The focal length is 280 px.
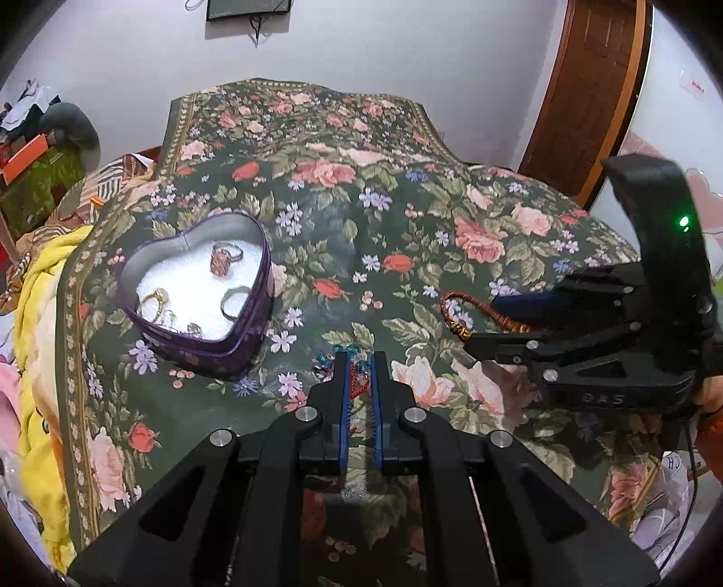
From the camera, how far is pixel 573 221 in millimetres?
226

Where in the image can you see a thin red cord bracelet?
(355,384)

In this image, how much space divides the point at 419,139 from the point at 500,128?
5.191 feet

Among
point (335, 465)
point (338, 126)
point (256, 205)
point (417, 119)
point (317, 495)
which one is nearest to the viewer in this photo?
point (335, 465)

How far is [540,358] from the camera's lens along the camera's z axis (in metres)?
0.113

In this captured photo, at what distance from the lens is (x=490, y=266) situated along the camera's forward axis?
0.226m

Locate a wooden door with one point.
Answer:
(583,99)

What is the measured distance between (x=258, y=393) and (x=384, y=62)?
5.504ft

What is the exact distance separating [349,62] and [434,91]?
58.3 cm

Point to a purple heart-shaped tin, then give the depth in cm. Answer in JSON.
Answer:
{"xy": [204, 357], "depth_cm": 11.8}

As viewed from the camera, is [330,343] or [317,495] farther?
[330,343]

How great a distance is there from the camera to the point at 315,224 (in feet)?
0.701

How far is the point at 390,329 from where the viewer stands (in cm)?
16.9

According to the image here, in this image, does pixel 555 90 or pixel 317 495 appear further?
pixel 555 90

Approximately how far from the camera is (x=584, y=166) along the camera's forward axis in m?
1.238

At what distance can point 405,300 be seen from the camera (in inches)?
7.36

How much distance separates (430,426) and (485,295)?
0.521 feet

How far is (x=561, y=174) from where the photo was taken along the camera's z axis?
147.4 cm

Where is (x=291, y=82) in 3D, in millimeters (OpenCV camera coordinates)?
(-215, -631, 647)

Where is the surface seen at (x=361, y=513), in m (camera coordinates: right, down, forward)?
(0.000, 0.097, 0.093)
